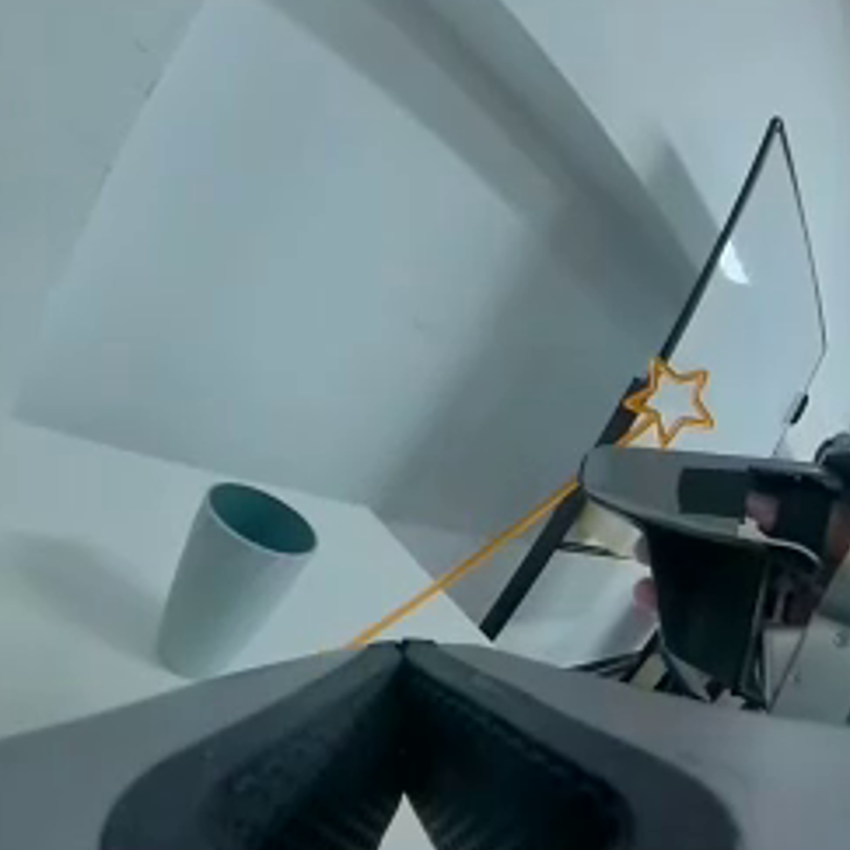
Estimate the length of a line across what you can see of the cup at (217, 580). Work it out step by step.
True size ≈ 6.2 cm
Opposite edges: (180, 562), (271, 607)
Apparent size = √((271 - 180)² + (607 - 562)²) = 102 px
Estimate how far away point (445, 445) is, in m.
1.107
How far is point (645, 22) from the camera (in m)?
0.745
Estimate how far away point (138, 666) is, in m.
0.303
